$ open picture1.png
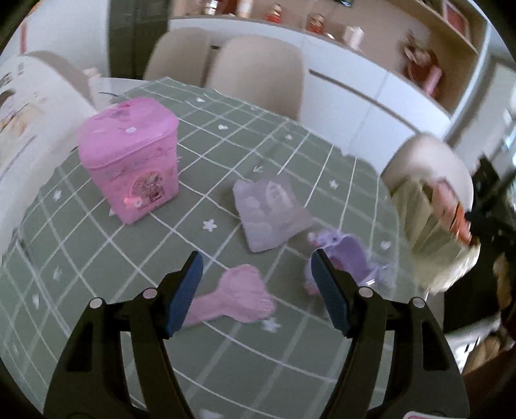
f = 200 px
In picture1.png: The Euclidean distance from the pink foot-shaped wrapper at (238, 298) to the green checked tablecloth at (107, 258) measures 12.6 cm.
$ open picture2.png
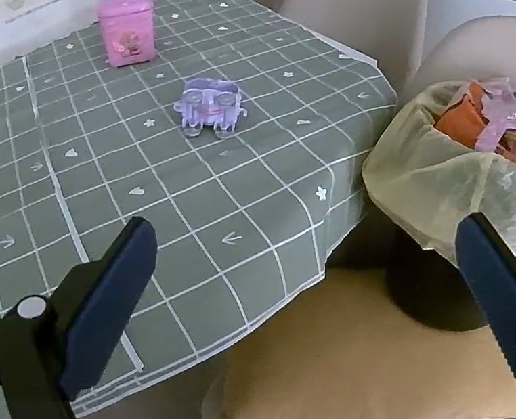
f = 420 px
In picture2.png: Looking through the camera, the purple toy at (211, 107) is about 42.5 cm away.
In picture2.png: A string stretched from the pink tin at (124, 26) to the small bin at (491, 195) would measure 49.0 cm.
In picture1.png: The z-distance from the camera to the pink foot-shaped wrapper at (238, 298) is 14.8 cm.
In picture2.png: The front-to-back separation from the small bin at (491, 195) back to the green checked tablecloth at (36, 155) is 9.7 cm.
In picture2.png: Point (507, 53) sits 44.0 cm from the camera.
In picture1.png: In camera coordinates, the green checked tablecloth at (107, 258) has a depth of 13.8 cm.
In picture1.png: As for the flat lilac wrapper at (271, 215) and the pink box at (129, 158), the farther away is the flat lilac wrapper.
